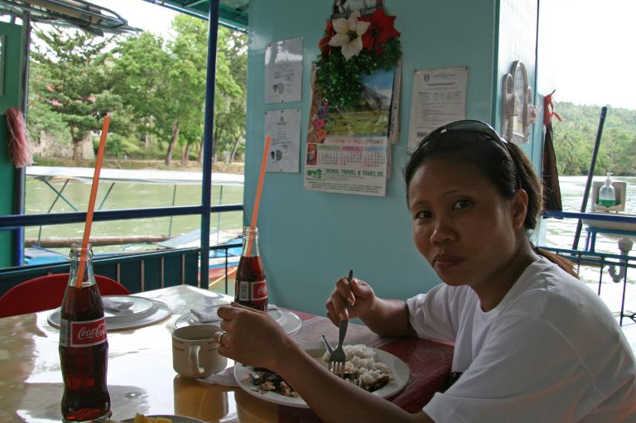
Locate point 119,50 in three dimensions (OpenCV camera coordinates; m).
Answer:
(-7.90, -6.40, 18.40)

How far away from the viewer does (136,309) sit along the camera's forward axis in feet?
4.78

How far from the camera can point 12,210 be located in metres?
4.90

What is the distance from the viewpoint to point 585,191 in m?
4.17

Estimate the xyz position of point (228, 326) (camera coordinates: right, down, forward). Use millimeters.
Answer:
(-175, 224, 896)

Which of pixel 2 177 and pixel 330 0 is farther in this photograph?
pixel 2 177

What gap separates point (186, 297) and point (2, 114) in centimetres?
446

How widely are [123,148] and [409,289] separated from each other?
19.3 meters

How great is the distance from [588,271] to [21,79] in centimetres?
576

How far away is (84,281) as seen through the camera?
817mm

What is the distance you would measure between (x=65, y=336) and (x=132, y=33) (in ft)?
15.5

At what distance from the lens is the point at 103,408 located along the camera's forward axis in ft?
2.62

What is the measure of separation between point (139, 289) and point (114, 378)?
60.9 inches

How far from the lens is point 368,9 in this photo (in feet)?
9.38

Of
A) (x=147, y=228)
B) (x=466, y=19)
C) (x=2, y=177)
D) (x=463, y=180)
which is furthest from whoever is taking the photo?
(x=147, y=228)

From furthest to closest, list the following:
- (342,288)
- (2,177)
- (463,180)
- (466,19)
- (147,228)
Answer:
(147,228), (2,177), (466,19), (342,288), (463,180)

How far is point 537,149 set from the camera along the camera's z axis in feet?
11.7

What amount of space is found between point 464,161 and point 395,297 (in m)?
2.02

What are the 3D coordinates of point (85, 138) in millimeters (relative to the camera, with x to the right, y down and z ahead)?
(-9107, -2856, 18102)

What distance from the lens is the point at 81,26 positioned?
450cm

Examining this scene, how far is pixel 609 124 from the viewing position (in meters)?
4.18

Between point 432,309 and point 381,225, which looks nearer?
point 432,309

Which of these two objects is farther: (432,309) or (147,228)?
(147,228)
